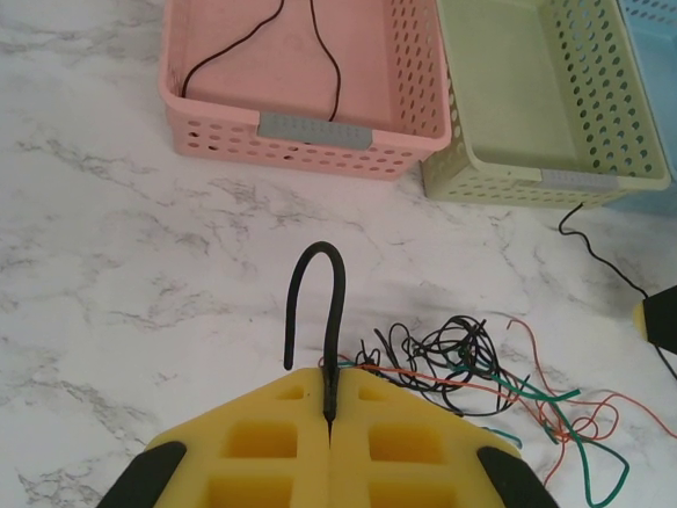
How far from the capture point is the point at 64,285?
305mm

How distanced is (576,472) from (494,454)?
39.3 centimetres

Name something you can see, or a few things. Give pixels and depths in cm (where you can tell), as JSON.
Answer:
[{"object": "pink basket", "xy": [226, 142], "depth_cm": 33.4}, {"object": "green basket", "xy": [503, 187]}, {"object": "black cable", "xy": [335, 297]}, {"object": "cables", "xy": [451, 350]}, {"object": "marble counter", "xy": [99, 270], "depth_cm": 31.5}]

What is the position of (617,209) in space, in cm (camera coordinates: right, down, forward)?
(29.7, -4.7, 48.5)

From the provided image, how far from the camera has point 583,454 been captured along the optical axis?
0.374 metres

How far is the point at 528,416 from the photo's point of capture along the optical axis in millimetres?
381

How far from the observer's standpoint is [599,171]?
1.512 ft

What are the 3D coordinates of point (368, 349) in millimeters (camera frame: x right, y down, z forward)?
(23, 75, 357)

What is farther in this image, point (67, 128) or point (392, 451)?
point (67, 128)

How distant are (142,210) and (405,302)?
0.724ft

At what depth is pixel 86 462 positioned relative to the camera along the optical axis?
0.278 m

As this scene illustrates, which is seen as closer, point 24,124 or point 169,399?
point 169,399

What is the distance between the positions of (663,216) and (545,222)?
0.165 metres

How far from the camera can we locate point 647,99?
426mm

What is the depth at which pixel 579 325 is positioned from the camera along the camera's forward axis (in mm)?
426

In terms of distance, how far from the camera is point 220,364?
32.0 cm

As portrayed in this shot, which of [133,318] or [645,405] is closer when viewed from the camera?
[133,318]

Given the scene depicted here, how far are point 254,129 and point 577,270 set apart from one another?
1.109 ft
